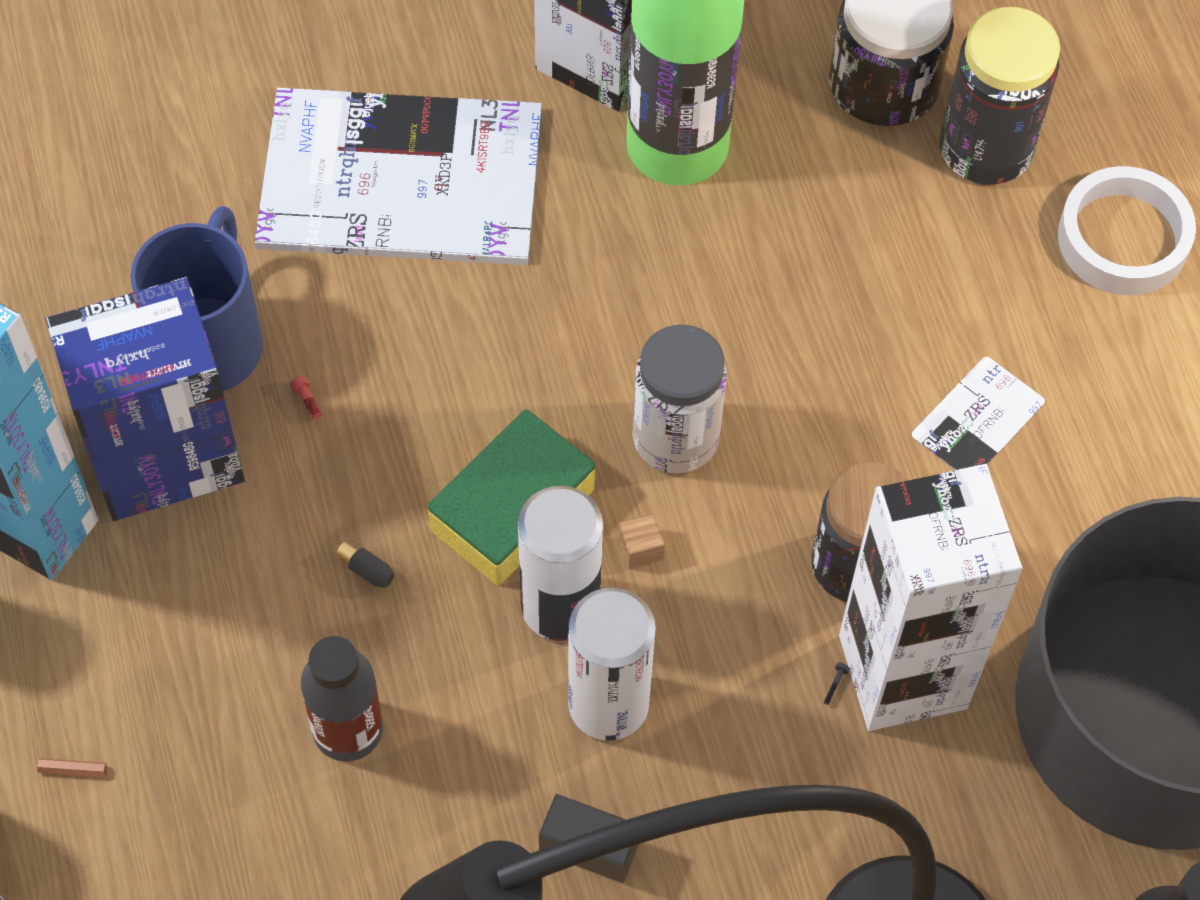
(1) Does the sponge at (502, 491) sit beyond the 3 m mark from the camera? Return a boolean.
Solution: false
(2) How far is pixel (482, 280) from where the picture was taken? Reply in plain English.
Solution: It's roughly 1.81 m from the lens.
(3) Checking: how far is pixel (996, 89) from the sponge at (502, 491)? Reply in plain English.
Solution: Roughly 0.44 m.
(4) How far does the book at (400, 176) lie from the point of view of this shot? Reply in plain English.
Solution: The book at (400, 176) sits about 1.84 m away.
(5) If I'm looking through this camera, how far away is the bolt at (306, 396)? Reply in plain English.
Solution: 1.75 m or so.
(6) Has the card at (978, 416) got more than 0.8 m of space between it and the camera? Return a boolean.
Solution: true
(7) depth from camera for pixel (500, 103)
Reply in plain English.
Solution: Approximately 1.87 m.
